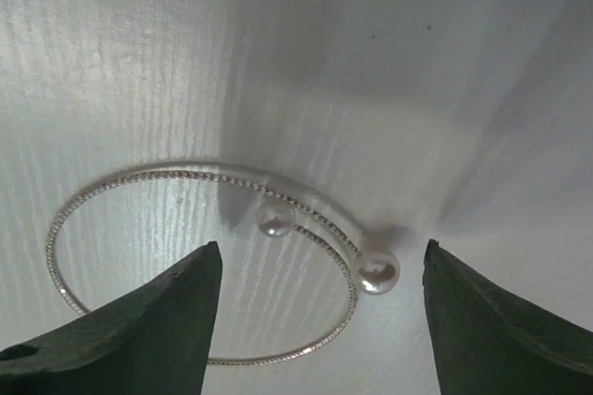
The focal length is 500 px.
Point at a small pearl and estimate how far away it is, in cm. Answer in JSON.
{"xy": [374, 265], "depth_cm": 16.6}
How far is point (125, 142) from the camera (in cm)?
13.3
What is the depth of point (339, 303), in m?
0.183
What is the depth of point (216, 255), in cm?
14.6
